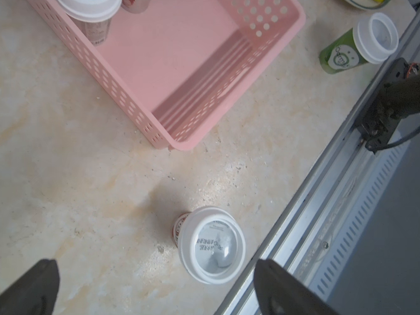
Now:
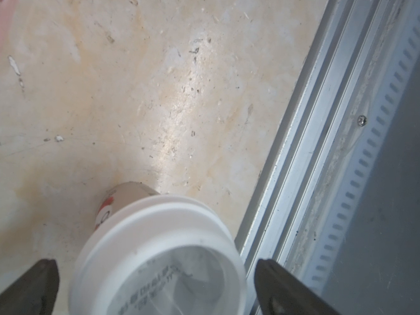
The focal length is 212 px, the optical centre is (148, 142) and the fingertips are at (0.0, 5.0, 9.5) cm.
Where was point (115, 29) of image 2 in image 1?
[209, 147]
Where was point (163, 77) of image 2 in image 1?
[222, 173]
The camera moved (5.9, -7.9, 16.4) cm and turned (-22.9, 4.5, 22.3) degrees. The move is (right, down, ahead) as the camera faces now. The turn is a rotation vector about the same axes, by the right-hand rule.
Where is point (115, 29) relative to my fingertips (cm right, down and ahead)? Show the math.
Same point in image 1: (209, 147)
Lens distortion: small
Corrected for the turn = (209, 147) rotated by (22.9, -4.5, -22.3) degrees = (176, 38)
Parallax in x = 176 - 115 = 61 px
Pixels from centre = 176 - 148 = 28 px
Depth = (focal length × move right - pixels from centre × move ahead) / parallax = (212 × 5.9 - 28 × 16.4) / 61 = (1250.8 - 459.2) / 61 = 791.6 / 61 = 13.0 cm
Right of the camera ≈ -2.1 cm
Down from the camera ≈ -6.5 cm
From the fingertips = (right, down, depth) - fingertips = (-2.1, -6.5, 13.0) - (0.0, 5.0, 9.5) = (-2.1, -11.5, 3.5) cm
Between the fingers? no
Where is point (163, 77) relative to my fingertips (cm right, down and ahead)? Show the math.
Same point in image 1: (222, 173)
Lens distortion: small
Corrected for the turn = (222, 173) rotated by (22.9, -4.5, -22.3) degrees = (197, 61)
Parallax in x = 197 - 163 = 34 px
Pixels from centre = 197 - 148 = 49 px
Depth = (focal length × move right - pixels from centre × move ahead) / parallax = (212 × 5.9 - 49 × 16.4) / 34 = (1250.8 - 803.6) / 34 = 447.2 / 34 = 13.2 cm
Right of the camera ≈ 1.0 cm
Down from the camera ≈ -3.8 cm
From the fingertips = (right, down, depth) - fingertips = (1.0, -3.8, 13.2) - (0.0, 5.0, 9.5) = (1.0, -8.8, 3.7) cm
Between the fingers? no
